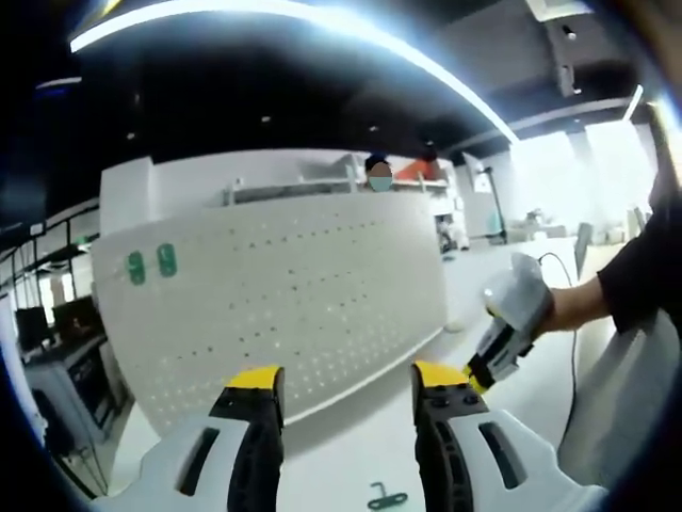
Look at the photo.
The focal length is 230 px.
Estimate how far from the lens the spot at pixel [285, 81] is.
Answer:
173.1 cm
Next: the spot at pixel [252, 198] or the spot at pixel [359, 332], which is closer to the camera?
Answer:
the spot at pixel [359, 332]
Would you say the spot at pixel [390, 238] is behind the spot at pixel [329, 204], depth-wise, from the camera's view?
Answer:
yep
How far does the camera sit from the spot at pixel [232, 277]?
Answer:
29.0 cm
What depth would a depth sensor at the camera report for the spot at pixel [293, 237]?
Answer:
34.4 cm
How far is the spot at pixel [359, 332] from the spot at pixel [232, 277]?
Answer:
24.2 cm
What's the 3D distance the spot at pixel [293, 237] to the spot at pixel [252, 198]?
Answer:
225.8 cm
